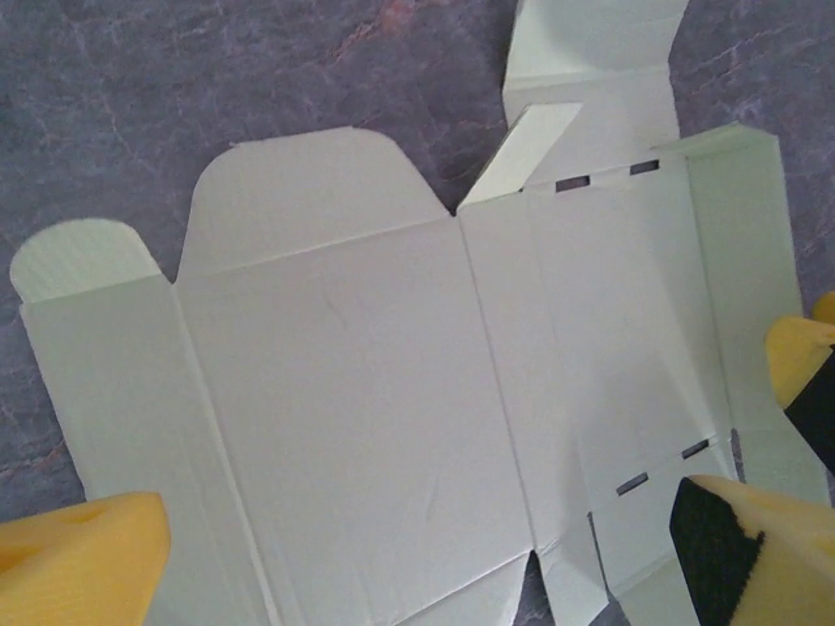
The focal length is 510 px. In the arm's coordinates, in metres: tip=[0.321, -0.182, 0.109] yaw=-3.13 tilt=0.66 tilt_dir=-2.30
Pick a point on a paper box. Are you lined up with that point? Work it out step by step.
Paper box: pixel (381, 397)
Spot straight below the gripper: (295, 420)
Offset right in the picture ≈ 0.032 m
Offset up in the picture ≈ 0.006 m
Picture right, in the arm's axes = (cos(yaw), sin(yaw)) = (cos(-3.13), sin(-3.13)) = (-1.000, -0.012)
Picture up, in the arm's axes = (-sin(yaw), cos(yaw)) = (0.012, -1.000)
Move = offset right × picture right + offset up × picture up = 0.032 × (-1.000, -0.012) + 0.006 × (0.012, -1.000) = (-0.032, -0.006) m
Goal = tip + move = (0.321, -0.182) + (-0.032, -0.006) = (0.289, -0.188) m
Length of the move = √((-0.032)² + (-0.006)²) = 0.033 m
Lined up (within 0.02 m)? 0.033 ≥ 0.02, so no
